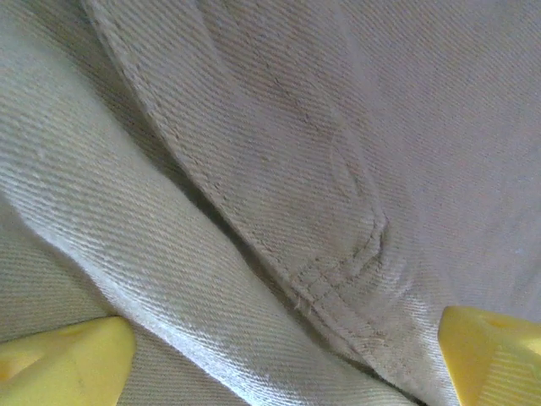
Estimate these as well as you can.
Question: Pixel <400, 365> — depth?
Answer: around 13.3 cm

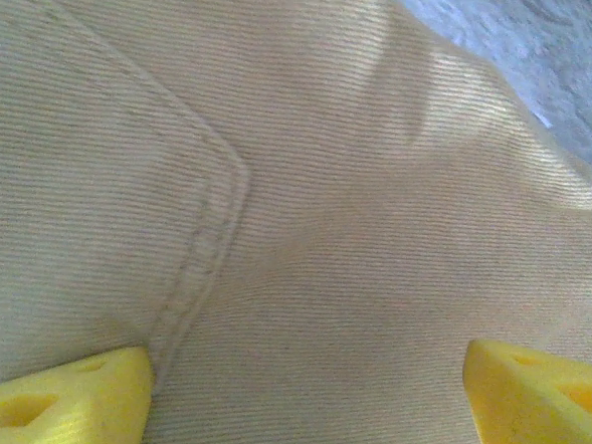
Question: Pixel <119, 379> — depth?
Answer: around 8.0 cm

